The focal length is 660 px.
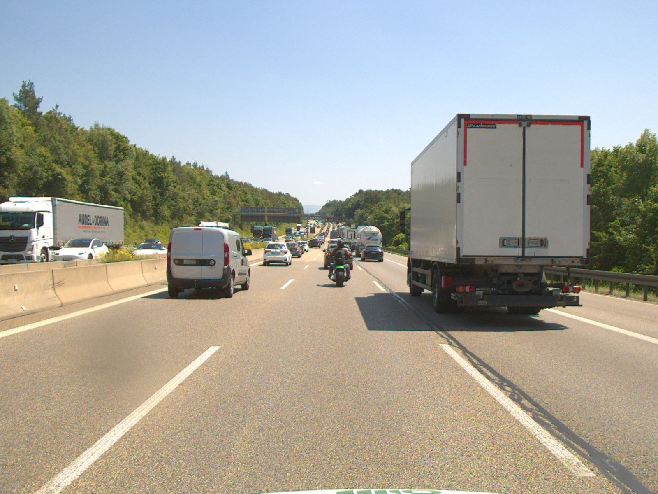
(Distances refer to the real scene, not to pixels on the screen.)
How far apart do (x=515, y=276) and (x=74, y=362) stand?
346 inches

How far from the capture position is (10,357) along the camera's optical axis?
8.98 meters

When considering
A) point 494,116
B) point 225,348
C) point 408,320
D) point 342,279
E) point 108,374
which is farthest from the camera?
point 342,279

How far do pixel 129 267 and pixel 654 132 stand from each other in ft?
97.0

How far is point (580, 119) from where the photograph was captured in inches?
479

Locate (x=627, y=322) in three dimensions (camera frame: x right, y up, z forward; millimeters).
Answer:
(6130, -1488, 13420)

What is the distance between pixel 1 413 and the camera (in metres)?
6.02

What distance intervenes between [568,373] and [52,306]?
37.0 ft

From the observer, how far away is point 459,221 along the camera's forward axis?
12.6 m

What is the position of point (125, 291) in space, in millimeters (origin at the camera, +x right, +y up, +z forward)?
(-5975, -1248, 19750)

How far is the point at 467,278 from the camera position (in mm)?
14307

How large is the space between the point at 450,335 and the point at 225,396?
5830 mm

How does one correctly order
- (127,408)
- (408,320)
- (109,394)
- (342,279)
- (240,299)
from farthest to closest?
(342,279), (240,299), (408,320), (109,394), (127,408)

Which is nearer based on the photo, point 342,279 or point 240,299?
point 240,299

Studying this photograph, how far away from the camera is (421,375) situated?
7929 millimetres

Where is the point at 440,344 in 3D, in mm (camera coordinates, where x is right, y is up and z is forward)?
(1740, -1450, 10305)

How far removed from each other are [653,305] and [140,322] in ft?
44.0

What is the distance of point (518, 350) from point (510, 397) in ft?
10.6

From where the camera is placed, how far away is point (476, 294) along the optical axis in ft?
42.4

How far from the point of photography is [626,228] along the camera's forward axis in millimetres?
34171

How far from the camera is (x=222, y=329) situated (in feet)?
38.7

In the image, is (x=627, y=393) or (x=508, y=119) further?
(x=508, y=119)

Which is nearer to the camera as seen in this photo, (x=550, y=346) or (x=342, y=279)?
(x=550, y=346)
